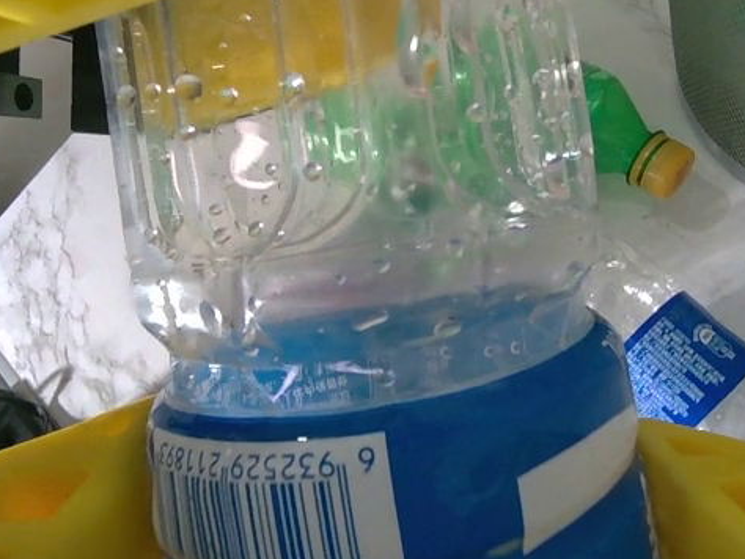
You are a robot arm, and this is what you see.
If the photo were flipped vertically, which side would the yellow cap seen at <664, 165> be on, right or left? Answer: right
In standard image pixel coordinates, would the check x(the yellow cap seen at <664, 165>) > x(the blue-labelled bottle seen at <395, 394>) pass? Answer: yes
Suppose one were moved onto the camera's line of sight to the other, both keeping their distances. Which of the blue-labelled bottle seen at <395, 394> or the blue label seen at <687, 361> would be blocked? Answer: the blue label
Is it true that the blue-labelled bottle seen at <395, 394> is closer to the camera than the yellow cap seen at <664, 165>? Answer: yes
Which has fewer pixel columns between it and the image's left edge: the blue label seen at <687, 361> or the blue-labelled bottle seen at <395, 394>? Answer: the blue-labelled bottle
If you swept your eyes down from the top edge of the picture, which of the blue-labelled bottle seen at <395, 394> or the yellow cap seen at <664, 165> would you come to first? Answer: the yellow cap
